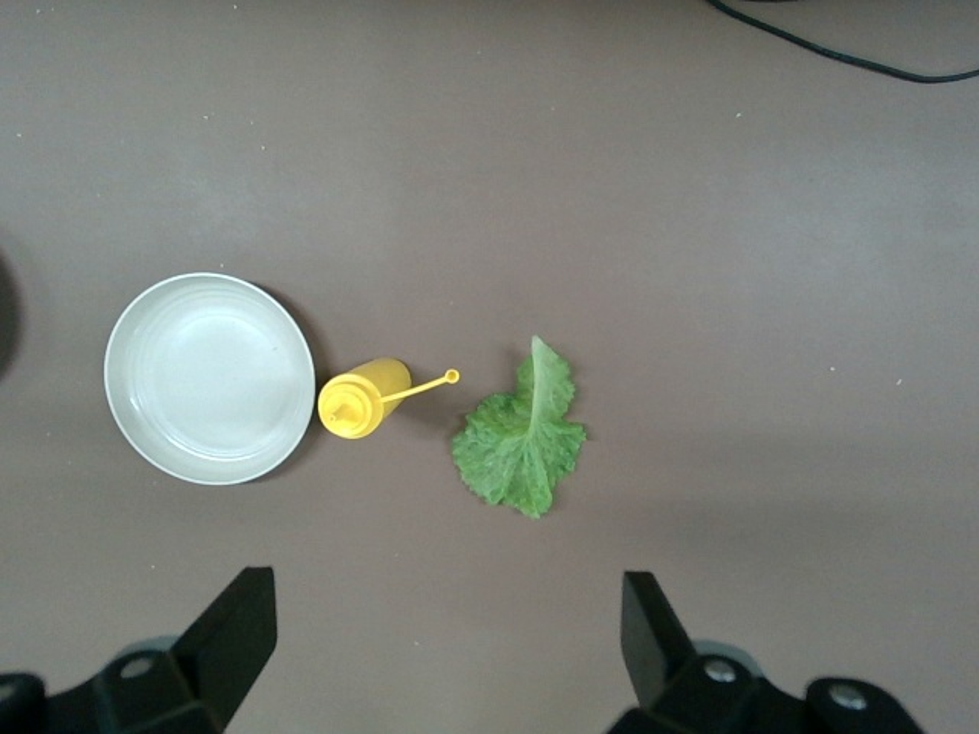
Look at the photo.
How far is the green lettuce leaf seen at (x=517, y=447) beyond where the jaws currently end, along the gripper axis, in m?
0.376 m more.
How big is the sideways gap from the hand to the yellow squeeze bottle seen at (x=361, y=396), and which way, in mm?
Roughly 78 mm to the left.
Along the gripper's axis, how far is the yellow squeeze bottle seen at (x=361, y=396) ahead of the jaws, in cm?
25.3 cm.
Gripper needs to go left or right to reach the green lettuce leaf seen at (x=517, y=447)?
Right for the green lettuce leaf seen at (x=517, y=447).
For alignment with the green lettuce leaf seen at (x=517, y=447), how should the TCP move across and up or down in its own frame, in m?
Shift 0.037 m to the right and 0.055 m down.
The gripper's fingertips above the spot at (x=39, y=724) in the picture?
Yes.
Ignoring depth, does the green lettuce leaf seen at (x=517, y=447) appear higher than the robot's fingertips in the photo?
Yes.
